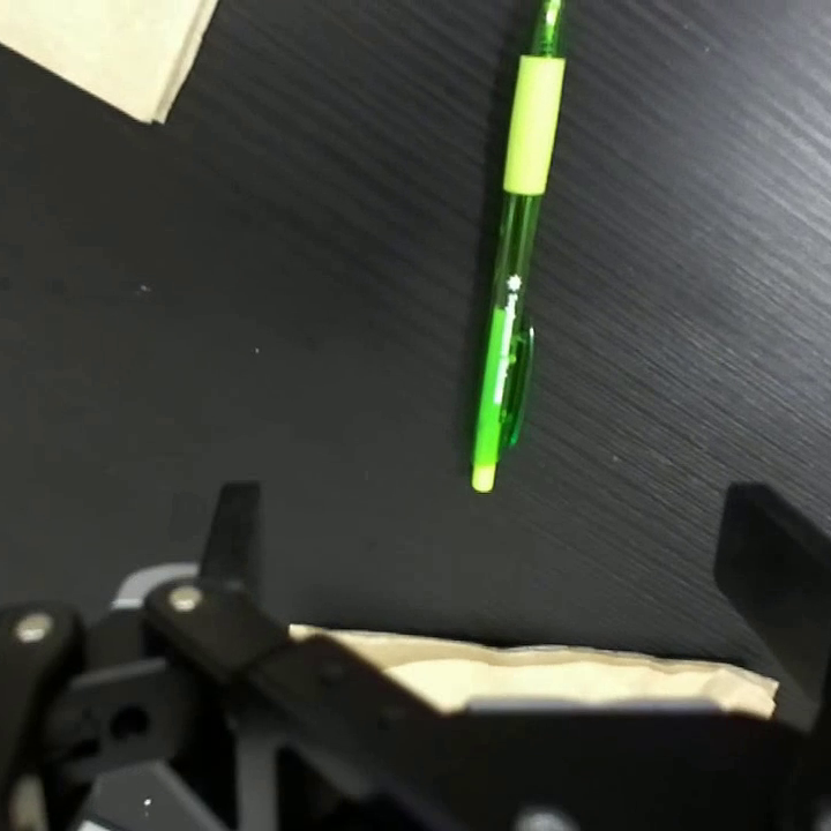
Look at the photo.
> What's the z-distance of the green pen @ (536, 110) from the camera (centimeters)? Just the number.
20.4
